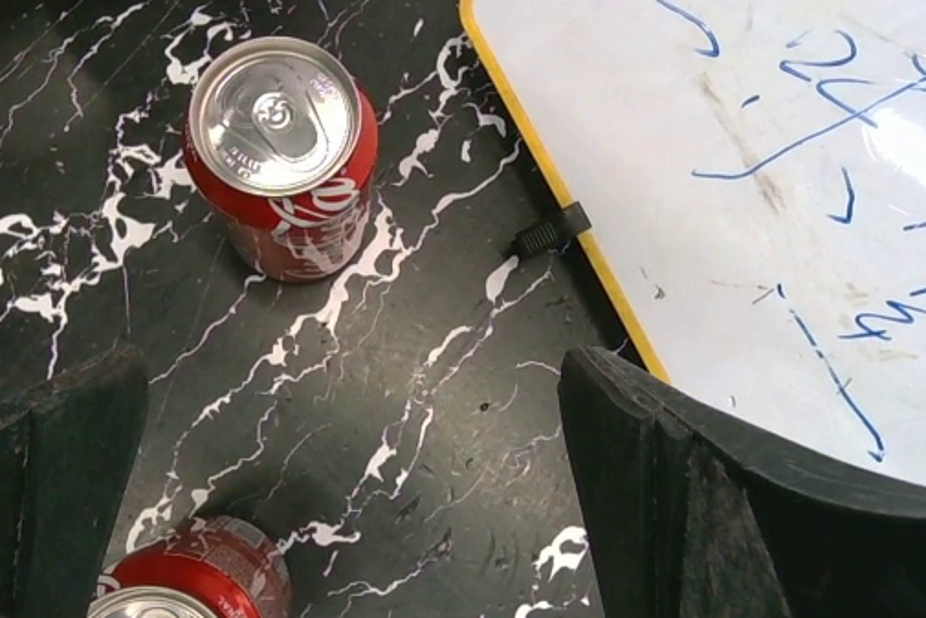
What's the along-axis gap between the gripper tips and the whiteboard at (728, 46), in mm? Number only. 169
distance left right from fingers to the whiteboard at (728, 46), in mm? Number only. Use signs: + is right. 145
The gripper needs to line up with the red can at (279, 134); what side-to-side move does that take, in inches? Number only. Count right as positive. -1.0
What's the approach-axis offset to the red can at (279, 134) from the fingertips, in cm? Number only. 9.6
